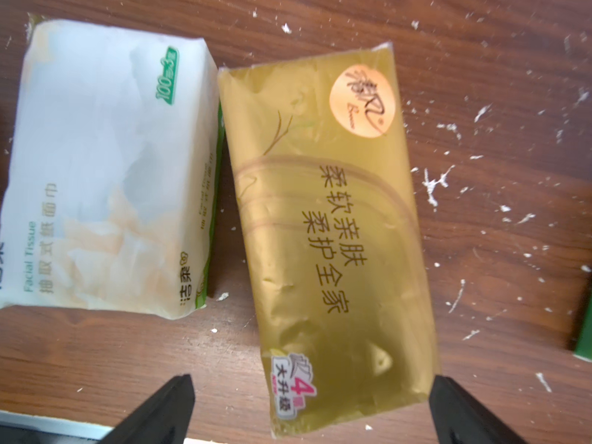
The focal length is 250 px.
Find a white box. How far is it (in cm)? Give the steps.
Position in the image: (108, 173)
Opposite edges: (94, 309), (126, 29)
Apparent size = √((126 - 94)² + (309 - 29)²) = 282 px
Physical size ≈ 12.7 cm
Depth = focal length · physical size / apparent size = 250 · 12.7 / 282 = 11.3 cm
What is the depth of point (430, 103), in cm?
18.8
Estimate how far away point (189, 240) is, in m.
0.130
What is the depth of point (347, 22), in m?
0.183
